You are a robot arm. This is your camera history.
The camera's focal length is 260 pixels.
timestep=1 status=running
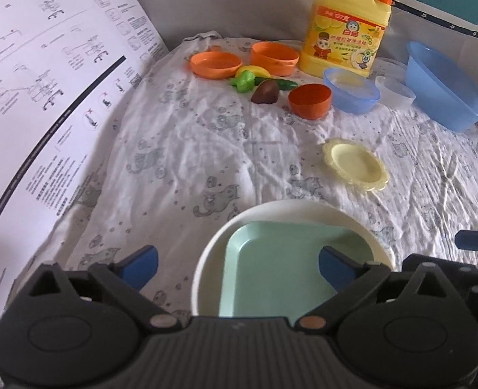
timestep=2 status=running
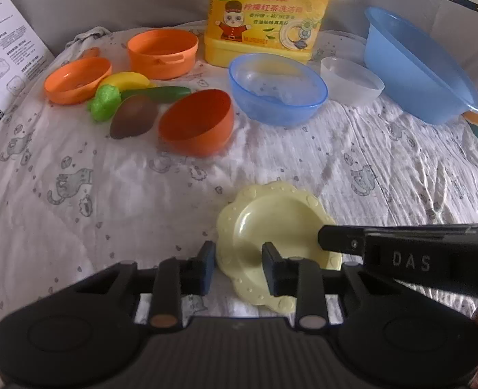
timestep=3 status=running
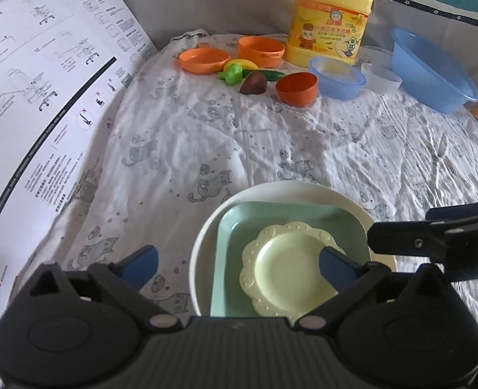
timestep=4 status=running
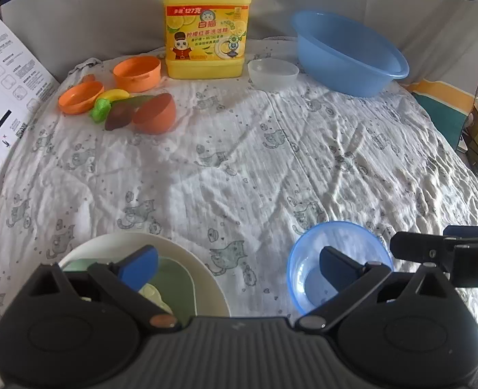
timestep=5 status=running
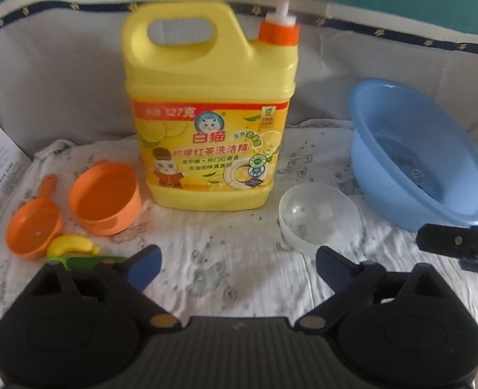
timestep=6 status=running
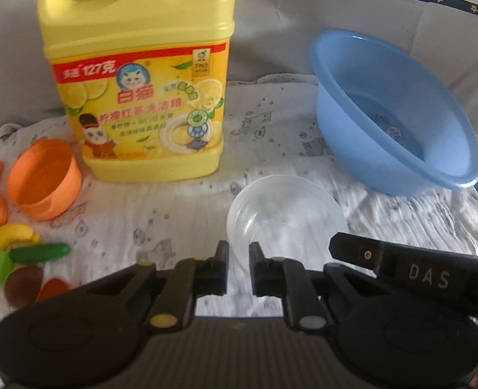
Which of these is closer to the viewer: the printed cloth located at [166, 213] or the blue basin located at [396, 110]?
the printed cloth

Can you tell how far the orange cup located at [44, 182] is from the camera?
228 mm

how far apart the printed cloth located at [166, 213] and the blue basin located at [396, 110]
393 mm

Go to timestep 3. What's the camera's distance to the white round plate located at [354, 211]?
238 mm

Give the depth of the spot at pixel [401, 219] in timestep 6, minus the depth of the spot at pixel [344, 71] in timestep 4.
-134 mm

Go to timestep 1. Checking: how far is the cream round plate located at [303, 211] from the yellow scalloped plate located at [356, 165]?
126 mm

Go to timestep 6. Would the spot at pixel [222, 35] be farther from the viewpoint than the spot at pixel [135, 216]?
no

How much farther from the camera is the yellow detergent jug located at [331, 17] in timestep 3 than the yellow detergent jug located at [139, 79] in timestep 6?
206 mm

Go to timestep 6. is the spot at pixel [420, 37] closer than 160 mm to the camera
no

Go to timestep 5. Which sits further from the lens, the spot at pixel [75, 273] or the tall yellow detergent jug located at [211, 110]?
the tall yellow detergent jug located at [211, 110]

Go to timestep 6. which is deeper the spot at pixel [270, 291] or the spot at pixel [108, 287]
the spot at pixel [270, 291]

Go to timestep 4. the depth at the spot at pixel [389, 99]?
466 mm

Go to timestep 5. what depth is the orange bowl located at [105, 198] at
292 mm

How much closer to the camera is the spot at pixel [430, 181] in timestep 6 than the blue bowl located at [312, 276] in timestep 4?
55 mm

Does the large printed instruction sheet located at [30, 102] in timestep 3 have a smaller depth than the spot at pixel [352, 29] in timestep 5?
yes

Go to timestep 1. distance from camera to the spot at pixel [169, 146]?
304 mm

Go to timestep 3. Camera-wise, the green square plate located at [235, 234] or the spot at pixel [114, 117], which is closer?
the green square plate located at [235, 234]

